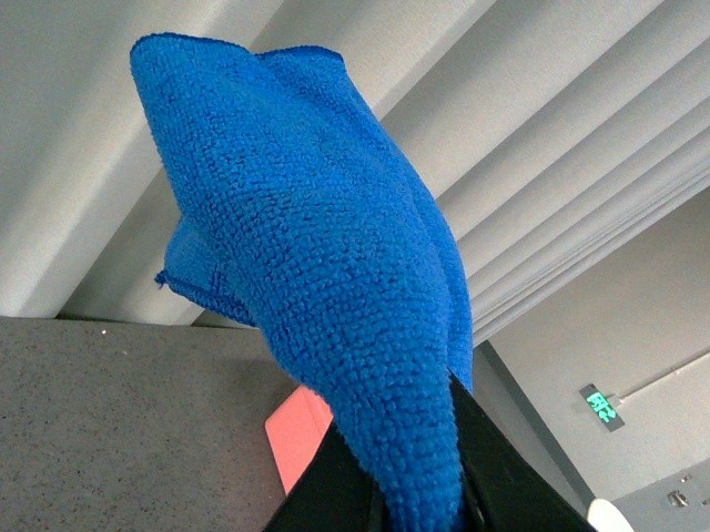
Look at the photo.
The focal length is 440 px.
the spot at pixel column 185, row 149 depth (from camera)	95 mm
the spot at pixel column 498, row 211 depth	680 mm
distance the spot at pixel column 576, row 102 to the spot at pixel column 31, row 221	573 mm
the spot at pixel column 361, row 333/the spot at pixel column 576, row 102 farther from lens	the spot at pixel column 576, row 102
